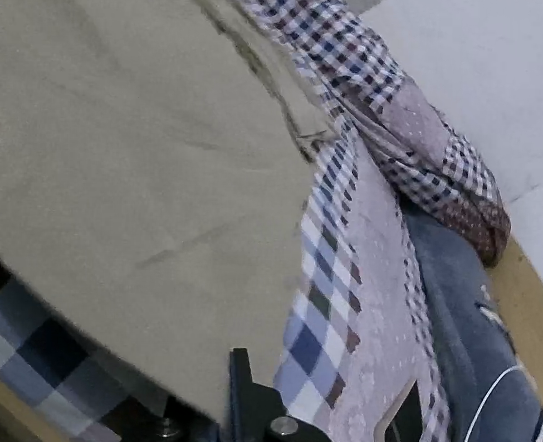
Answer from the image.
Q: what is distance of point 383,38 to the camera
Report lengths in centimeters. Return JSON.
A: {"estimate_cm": 124.8}
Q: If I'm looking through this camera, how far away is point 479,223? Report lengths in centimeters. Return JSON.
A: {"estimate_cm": 102.3}
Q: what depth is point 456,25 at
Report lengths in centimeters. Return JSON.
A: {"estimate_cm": 114.3}
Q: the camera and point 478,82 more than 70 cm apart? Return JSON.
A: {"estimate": true}
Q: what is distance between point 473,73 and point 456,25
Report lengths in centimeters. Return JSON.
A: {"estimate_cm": 22.0}
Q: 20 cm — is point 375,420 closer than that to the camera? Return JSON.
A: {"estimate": false}
